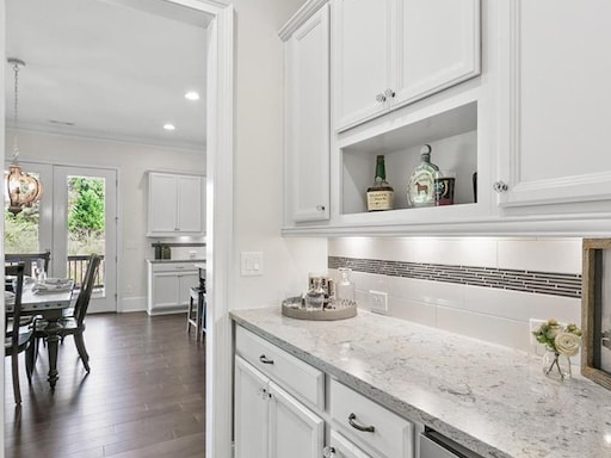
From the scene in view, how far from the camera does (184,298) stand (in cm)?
602

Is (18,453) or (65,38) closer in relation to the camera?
(18,453)

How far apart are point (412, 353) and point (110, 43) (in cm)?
344

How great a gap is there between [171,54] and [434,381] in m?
3.47

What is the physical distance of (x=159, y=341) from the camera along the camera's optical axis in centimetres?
435

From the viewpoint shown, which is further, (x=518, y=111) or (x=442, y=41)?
(x=442, y=41)

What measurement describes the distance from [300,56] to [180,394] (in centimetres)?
262

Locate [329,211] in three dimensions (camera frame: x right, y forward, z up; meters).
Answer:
(0.11, 1.74, 0.08)

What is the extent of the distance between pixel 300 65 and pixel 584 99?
141 centimetres

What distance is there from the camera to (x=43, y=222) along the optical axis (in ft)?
17.8

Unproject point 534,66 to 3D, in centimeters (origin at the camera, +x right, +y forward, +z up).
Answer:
(57, 96, 41)

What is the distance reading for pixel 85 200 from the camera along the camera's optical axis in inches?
228

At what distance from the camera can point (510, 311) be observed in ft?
4.37

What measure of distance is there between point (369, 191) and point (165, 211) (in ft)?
17.1

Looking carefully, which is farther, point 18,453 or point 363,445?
point 18,453

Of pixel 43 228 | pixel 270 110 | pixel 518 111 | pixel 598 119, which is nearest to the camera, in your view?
pixel 598 119

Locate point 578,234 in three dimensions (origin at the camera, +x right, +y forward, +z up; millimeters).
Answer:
(629, 882, -13)

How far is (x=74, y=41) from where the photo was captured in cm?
315

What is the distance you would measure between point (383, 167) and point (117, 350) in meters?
3.68

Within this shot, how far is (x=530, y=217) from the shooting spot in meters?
0.97

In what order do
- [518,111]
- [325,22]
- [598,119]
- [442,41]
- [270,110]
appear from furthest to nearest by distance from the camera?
[270,110] → [325,22] → [442,41] → [518,111] → [598,119]

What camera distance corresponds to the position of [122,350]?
158 inches

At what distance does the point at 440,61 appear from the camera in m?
1.20
